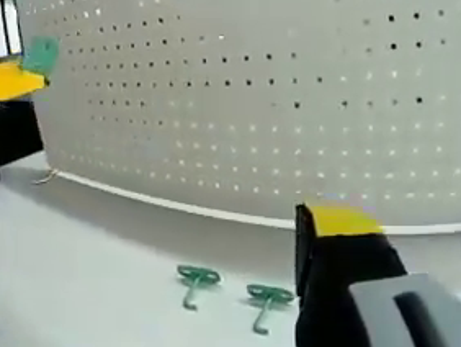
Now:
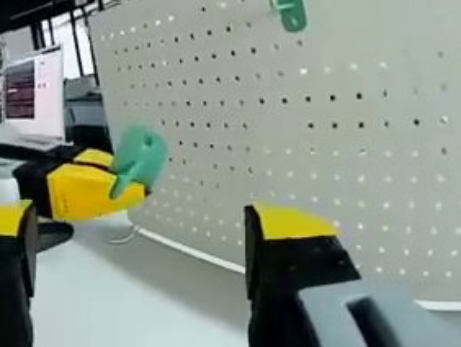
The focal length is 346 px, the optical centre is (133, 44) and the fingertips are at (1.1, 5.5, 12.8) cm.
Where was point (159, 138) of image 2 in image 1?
[53, 40]
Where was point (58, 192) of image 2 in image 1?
out of view
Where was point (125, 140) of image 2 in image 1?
[32, 44]
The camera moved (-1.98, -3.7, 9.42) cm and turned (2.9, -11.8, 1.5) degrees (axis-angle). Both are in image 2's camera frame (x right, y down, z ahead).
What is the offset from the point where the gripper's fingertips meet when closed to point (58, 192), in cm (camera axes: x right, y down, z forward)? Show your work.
Same point in image 1: out of view, so can't triangulate
Depth by eye ≈ 16.0 cm
Right of the camera ≈ -3.8 cm
Down from the camera ≈ 7.4 cm
From the fingertips = (right, down, depth) - fingertips = (-3.8, 7.4, 16.0) - (1.1, 5.5, 12.8) = (-4.9, 1.9, 3.2) cm
Between the fingers? no
